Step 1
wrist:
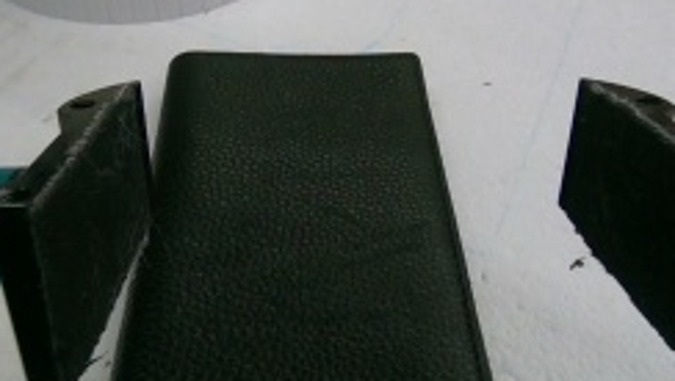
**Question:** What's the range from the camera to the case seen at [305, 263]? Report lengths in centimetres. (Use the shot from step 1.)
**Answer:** 16.4 centimeters or so.

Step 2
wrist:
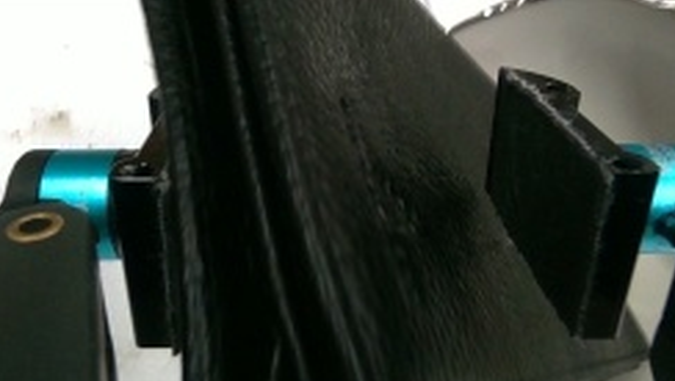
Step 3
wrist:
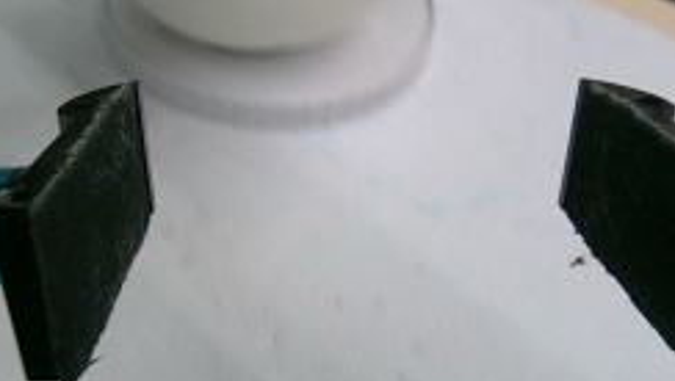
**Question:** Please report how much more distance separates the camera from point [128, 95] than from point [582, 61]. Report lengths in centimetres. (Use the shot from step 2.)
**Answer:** Point [128, 95] is farther by 6.5 centimeters.

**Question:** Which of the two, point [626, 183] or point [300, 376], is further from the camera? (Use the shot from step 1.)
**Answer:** Point [300, 376] is the farther one.

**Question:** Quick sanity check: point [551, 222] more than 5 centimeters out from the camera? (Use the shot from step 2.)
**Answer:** Yes.

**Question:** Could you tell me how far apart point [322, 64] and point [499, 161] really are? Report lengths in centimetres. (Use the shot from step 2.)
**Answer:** The distance is about 4.2 centimeters.

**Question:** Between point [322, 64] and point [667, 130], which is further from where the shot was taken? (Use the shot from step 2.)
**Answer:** I think point [667, 130].

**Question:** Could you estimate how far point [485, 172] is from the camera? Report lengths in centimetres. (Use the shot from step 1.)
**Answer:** Maybe 21.0 centimeters.

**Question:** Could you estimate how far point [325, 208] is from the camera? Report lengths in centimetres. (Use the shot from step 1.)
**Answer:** That's 17.5 centimeters.

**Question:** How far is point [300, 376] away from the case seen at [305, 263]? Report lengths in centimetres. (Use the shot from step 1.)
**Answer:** I get 3.1 centimeters.

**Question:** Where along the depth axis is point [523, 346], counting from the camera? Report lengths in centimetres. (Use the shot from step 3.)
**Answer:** Estimated at 21.5 centimeters.

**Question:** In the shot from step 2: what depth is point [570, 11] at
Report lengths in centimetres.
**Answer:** Looks like 18.5 centimeters.

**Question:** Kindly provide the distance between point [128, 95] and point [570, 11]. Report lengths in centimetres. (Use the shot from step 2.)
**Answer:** About 17.6 centimeters apart.

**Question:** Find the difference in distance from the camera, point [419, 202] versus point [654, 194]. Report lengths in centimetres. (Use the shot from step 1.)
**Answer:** Point [419, 202] is 8.7 centimeters farther back.

